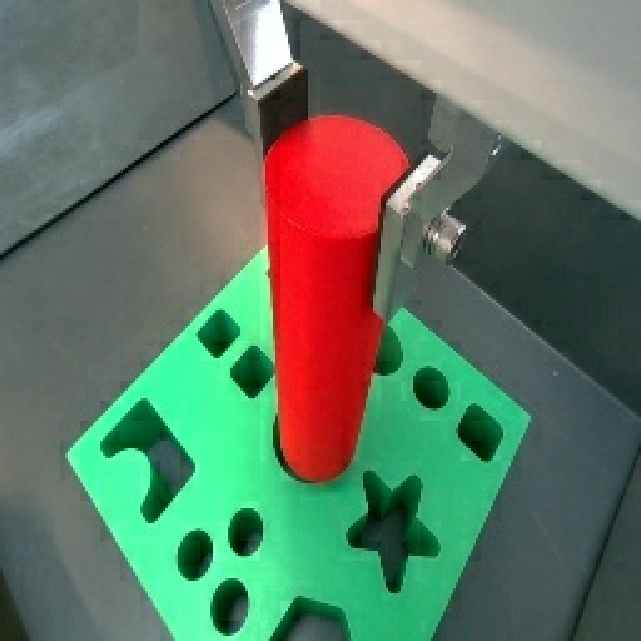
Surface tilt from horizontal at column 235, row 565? 1 degree
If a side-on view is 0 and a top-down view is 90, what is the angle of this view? 55 degrees
